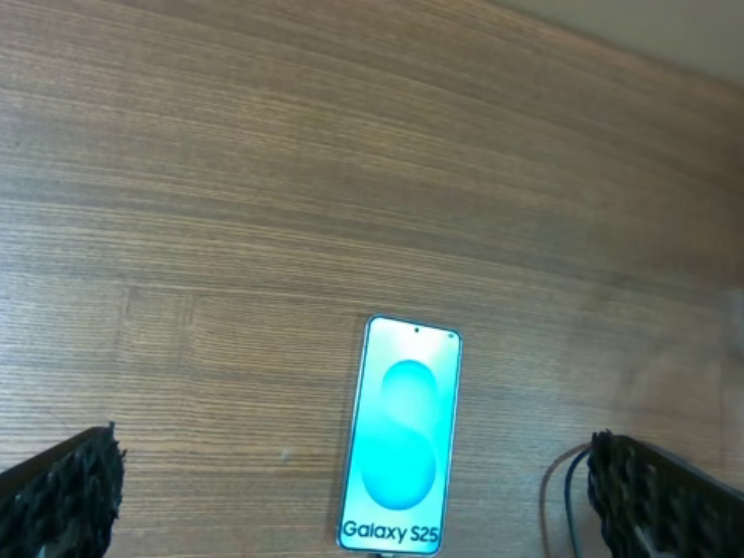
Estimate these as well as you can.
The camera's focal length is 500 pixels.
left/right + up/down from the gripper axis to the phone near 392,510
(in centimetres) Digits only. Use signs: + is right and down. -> [2, 20]
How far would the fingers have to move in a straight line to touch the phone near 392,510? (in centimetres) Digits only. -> 25
